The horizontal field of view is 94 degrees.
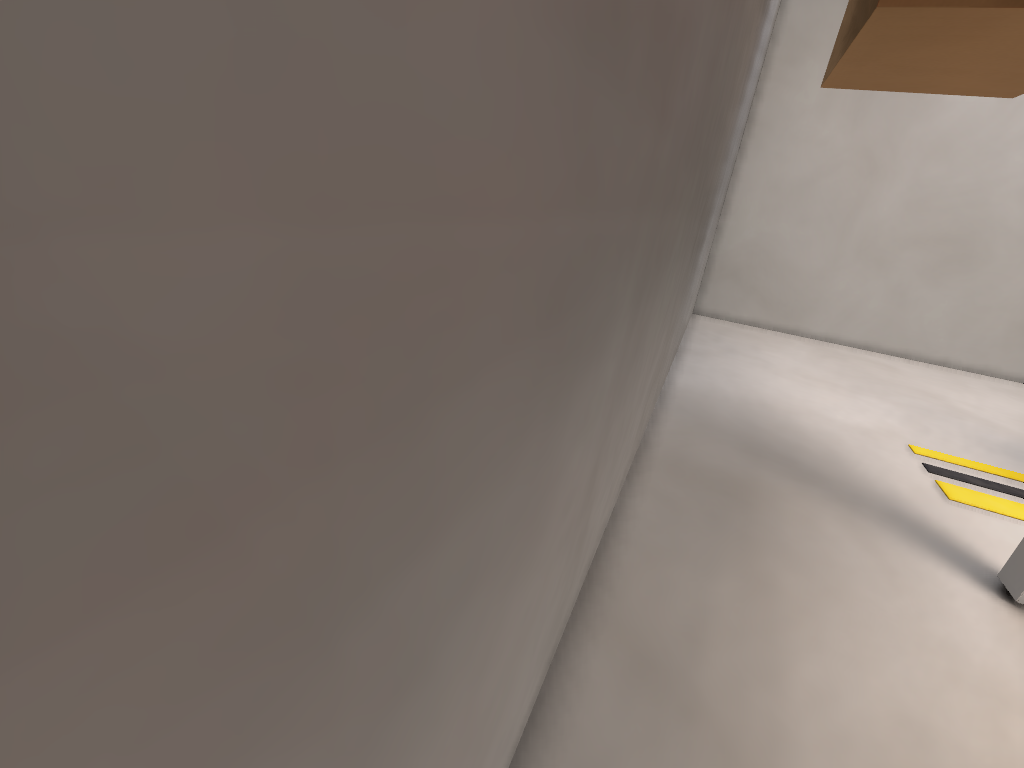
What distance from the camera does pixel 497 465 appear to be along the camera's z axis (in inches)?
6.41

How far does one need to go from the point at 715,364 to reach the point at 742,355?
222 mm

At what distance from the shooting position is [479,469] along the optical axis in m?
0.147

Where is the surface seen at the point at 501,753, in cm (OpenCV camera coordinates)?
(-0.8, 28.0, 36.0)

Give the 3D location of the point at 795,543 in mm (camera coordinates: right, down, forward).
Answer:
(463, 261, 776)

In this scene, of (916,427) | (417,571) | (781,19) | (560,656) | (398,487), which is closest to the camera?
(398,487)

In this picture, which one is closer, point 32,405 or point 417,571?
point 32,405

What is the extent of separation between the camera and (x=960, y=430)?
4.408ft

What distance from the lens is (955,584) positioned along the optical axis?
73.4 cm

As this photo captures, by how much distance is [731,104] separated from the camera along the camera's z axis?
2.593 ft

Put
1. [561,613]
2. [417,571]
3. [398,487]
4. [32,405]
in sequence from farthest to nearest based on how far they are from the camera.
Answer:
1. [561,613]
2. [417,571]
3. [398,487]
4. [32,405]

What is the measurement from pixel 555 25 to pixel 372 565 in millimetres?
131

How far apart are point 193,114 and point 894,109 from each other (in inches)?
99.76

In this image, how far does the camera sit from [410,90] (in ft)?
0.241

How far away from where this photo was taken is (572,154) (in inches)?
5.83

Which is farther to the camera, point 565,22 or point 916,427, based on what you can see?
point 916,427

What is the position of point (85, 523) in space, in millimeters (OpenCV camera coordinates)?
(-42, 14, 47)

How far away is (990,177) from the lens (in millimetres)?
1770

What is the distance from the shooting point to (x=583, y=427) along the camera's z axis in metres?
0.303

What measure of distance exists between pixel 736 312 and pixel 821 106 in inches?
34.11

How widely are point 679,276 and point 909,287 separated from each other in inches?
72.93

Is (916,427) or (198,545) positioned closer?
(198,545)

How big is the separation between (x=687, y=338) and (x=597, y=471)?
5.244ft
